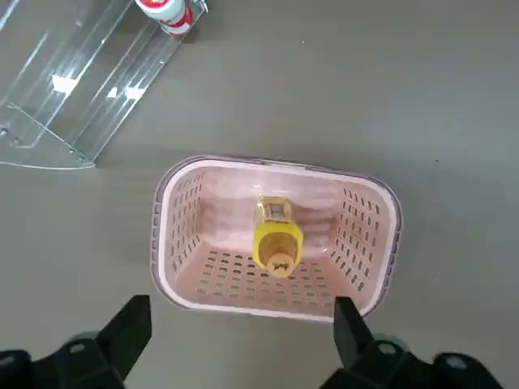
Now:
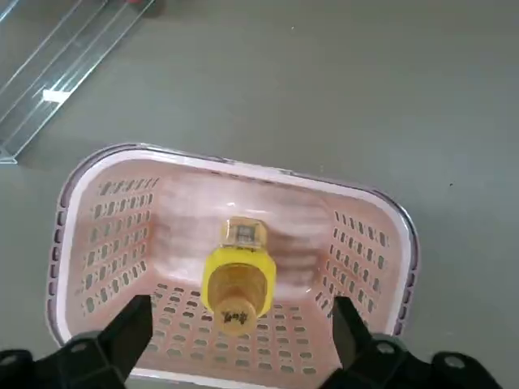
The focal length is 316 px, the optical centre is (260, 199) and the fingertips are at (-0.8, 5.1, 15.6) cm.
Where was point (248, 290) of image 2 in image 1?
[287, 249]
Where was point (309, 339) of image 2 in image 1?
[327, 284]
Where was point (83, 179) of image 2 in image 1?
[170, 183]
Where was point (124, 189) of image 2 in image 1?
[187, 184]
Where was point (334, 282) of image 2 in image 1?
[344, 242]
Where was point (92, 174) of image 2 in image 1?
[175, 179]
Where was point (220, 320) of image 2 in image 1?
[272, 269]
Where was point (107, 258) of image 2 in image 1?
[180, 234]
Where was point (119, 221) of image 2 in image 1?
[185, 207]
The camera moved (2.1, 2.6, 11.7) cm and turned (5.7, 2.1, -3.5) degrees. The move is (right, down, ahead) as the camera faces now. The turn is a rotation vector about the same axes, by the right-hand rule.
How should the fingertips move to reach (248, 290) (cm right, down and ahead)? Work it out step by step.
Same point in image 1: (287, 249)
Lens distortion: small
With the camera's turn undone = (287, 249) rotated by (-5.7, -2.1, 3.5) degrees = (272, 283)
Shift in x = 272 − 248 = 24 px
Pixels from centre = 272 − 260 = 12 px
Depth = (focal length × move right − pixels from centre × move ahead) ÷ shift = (316 × 2.1 − 12 × 11.7) ÷ 24 = (663.6 − 140.4) ÷ 24 = 523.2 ÷ 24 = 21.8 cm
Right of the camera = (x − centre x) × depth ÷ focal length = (248 − 260) × 21.8 ÷ 316 = -0.8 cm
Down from the camera = (y − centre y) × depth ÷ focal length = (290 − 199) × 21.8 ÷ 316 = 6.3 cm
Offset = (right, down, depth) − fingertips = (-0.8, 6.3, 21.8) − (-0.8, 5.1, 15.6) = (0.0, 1.2, 6.2) cm
Would the fingertips close on that exact spot? no
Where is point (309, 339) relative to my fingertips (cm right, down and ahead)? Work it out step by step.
Same point in image 1: (327, 284)
Lens distortion: small
With the camera's turn undone = (327, 284) rotated by (-5.7, -2.1, 3.5) degrees = (311, 322)
Shift in y = 322 − 339 = -17 px
Pixels from centre = 322 − 199 = 123 px
Depth = (focal length × move down − pixels from centre × move ahead) ÷ shift = (316 × 2.6 − 123 × 11.7) ÷ (-17) = (821.6 − 1439.1) ÷ (-17) = -617.5 ÷ (-17) = 36.3 cm
Right of the camera ≈ 5.6 cm
Down from the camera ≈ 16.3 cm
Offset = (right, down, depth) − fingertips = (5.6, 16.3, 36.3) − (-0.8, 5.1, 15.6) = (6.4, 11.2, 20.7) cm
Would the fingertips close on that exact spot? no
